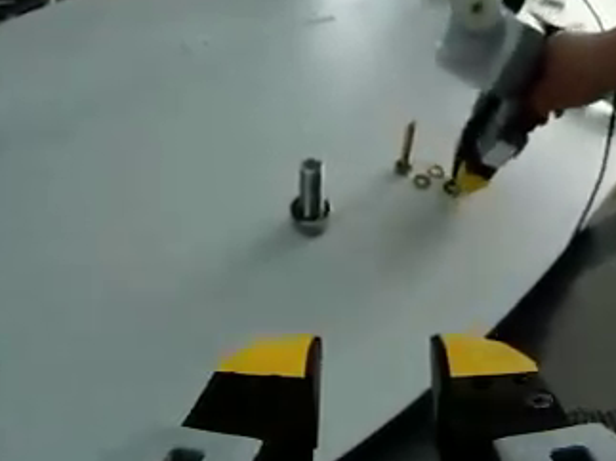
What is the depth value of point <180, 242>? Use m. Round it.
roughly 0.35 m
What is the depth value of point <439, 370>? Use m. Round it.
roughly 0.10 m
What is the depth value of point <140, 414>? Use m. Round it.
roughly 0.25 m
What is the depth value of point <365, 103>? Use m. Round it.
roughly 0.49 m
